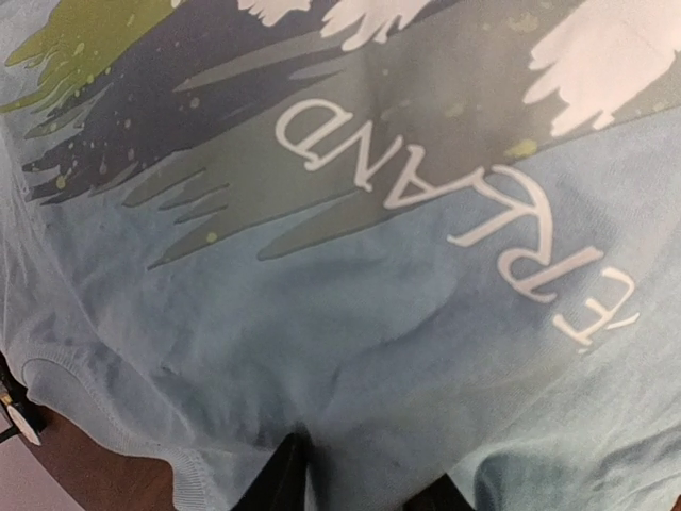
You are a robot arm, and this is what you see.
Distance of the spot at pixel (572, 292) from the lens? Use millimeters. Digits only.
62
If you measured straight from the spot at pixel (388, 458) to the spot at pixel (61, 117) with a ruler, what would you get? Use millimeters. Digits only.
153
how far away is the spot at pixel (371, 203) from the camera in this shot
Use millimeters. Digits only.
74
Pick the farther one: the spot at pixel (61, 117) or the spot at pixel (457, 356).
spot at pixel (61, 117)
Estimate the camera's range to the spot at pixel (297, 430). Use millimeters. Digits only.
90
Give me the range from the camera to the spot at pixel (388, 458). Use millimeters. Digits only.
77
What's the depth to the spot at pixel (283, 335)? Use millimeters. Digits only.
88
